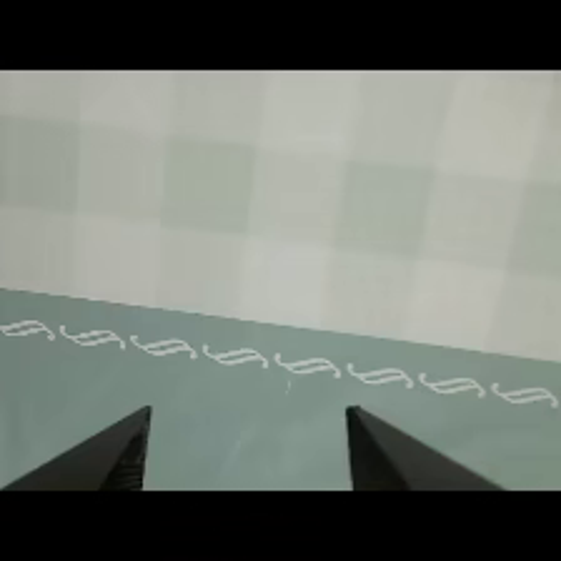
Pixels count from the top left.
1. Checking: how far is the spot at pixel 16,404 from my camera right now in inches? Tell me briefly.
Roughly 11.6 in.
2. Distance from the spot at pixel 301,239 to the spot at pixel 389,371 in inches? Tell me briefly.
It comes to 3.1 in.
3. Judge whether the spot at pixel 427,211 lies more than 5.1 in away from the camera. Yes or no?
yes
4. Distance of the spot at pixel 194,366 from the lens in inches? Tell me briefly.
Roughly 11.2 in.
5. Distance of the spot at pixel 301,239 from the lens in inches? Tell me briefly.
Estimated at 10.5 in.
